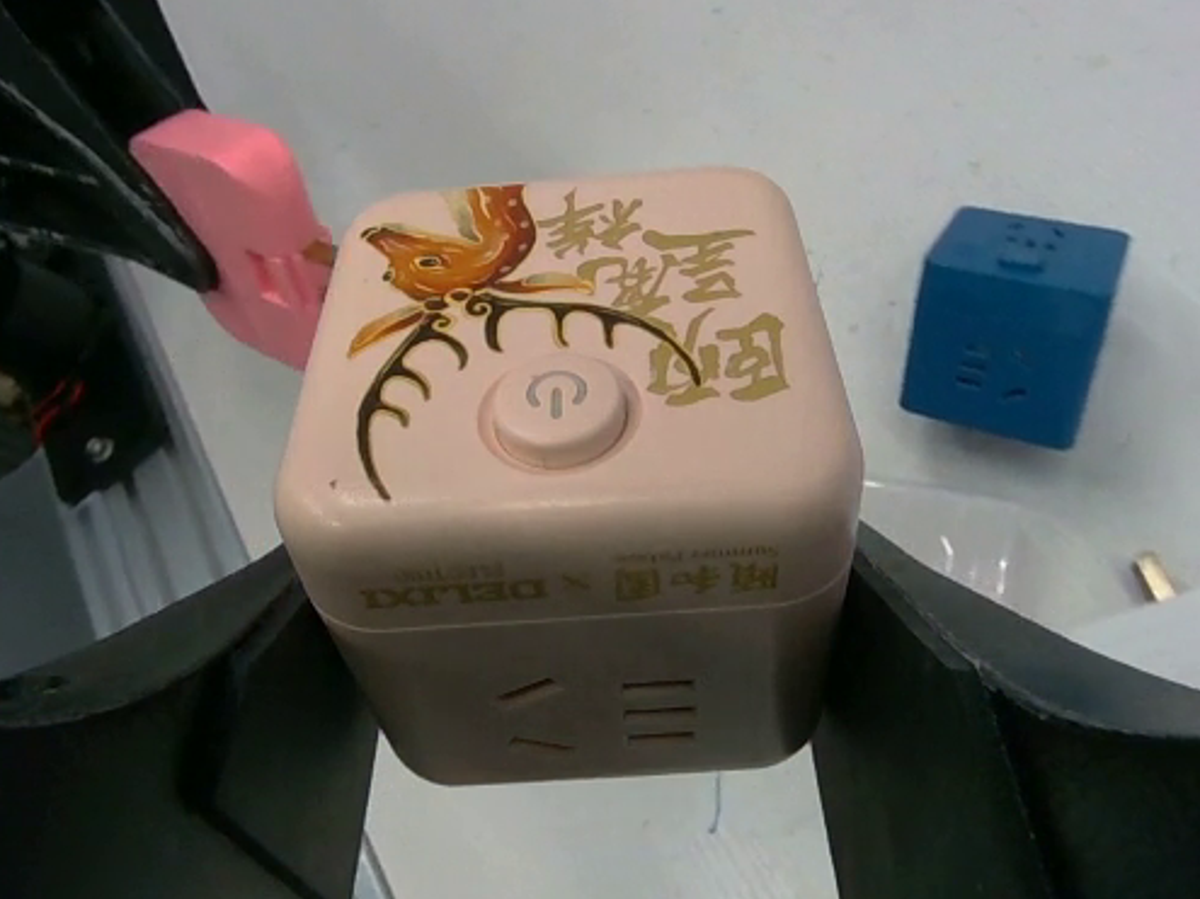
A gripper closing on the blue plug needs an opening of about 2.2in.
A string stretched from the blue plug at (1016, 289) to the pink socket block at (226, 173) would measure 9.1in.
Seen from the camera, of the blue plug and the pink socket block at (226, 173) the further one is the blue plug.
